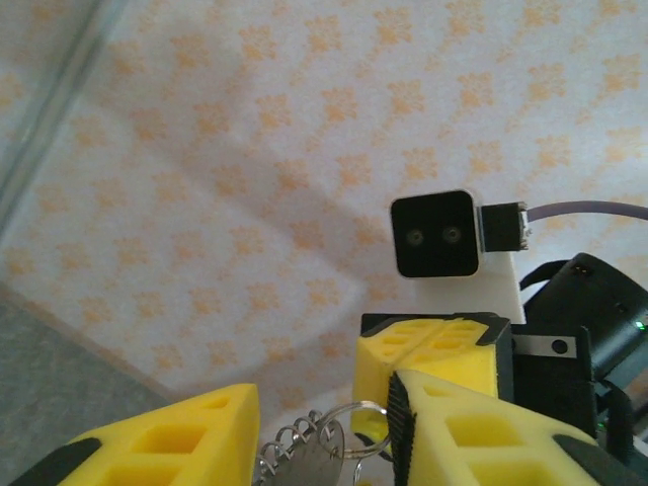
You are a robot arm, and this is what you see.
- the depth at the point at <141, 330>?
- 0.66 m
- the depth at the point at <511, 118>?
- 0.55 m
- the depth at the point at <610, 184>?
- 0.57 m
